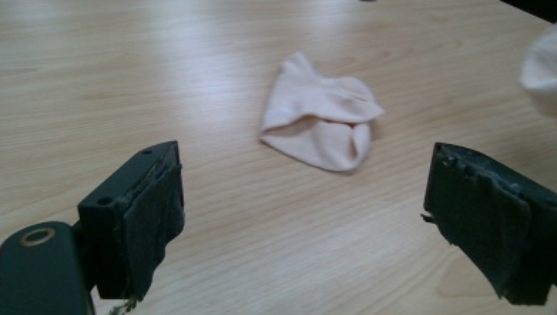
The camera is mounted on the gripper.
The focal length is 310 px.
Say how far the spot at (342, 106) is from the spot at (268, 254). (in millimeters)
127 mm
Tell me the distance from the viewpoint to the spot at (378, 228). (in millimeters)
186 mm
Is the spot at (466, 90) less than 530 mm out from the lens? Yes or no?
yes
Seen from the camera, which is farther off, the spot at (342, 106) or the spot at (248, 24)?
the spot at (248, 24)
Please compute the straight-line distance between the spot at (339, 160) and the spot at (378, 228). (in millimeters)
51 mm
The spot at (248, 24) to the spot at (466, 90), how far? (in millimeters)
244 mm
